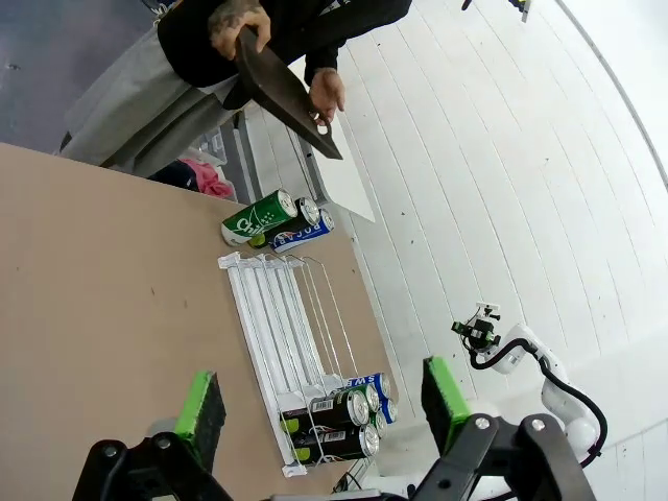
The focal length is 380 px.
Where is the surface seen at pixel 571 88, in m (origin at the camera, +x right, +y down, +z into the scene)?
(1.455, -1.018, 1.830)

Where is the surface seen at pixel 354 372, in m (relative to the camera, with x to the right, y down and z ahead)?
(0.054, 0.291, 0.916)

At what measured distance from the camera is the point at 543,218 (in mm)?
1863

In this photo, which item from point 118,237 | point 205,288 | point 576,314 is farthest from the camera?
point 576,314

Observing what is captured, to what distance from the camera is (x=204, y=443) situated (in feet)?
0.342

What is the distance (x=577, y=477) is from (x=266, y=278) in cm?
65.2

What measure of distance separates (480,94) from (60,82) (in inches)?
88.59

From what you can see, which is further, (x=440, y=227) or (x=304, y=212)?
(x=440, y=227)

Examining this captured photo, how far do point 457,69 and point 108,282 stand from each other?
7.659ft

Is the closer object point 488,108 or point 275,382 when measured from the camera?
point 275,382

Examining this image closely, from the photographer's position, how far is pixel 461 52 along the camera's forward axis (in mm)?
2093

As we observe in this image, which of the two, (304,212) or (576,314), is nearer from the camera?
(304,212)

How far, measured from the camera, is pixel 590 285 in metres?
1.733

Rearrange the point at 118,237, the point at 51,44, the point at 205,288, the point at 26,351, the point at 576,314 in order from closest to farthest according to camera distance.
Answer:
the point at 26,351
the point at 118,237
the point at 205,288
the point at 51,44
the point at 576,314

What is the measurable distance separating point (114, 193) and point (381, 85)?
85.80 inches

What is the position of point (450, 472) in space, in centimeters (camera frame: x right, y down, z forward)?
(2.7, 5.0, 7.5)

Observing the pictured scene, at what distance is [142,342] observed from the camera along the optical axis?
40.5cm

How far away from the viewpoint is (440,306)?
6.703 feet

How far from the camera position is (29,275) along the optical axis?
29.4 cm

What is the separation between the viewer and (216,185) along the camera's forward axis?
198.6cm

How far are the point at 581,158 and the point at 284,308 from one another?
1.974 m

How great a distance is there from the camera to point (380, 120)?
2250 mm

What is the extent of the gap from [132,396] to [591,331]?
2135 millimetres
